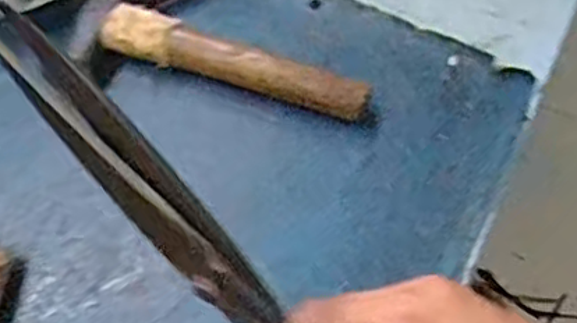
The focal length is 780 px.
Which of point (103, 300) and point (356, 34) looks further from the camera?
point (356, 34)

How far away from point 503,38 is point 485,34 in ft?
0.040

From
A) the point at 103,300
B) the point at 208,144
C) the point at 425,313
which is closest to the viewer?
the point at 425,313

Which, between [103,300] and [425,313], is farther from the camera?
[103,300]

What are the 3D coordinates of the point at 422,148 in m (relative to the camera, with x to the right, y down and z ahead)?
(0.075, -0.007, 0.430)

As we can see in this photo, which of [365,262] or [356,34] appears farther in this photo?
[356,34]

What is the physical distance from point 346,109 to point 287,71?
0.038 meters

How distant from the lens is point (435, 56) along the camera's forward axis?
0.455 m

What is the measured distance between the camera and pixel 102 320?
0.392m

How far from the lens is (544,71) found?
43.8 centimetres

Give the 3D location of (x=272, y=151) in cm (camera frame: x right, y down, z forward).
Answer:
(-0.8, -0.5, 43.6)

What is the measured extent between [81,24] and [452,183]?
229mm

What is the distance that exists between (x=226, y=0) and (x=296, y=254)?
0.172 m

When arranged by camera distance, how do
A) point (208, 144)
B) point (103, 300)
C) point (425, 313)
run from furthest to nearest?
point (208, 144)
point (103, 300)
point (425, 313)

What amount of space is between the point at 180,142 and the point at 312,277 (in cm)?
10.8

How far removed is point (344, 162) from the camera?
430 millimetres

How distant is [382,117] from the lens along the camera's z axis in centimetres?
44.0

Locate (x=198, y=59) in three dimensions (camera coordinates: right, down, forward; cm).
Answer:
(-5.0, -5.7, 44.7)

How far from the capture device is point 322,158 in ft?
1.415

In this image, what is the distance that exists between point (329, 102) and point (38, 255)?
0.567 feet

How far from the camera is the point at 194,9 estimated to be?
1.608ft

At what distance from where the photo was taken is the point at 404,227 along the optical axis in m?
0.406

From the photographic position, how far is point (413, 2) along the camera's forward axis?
0.487 m
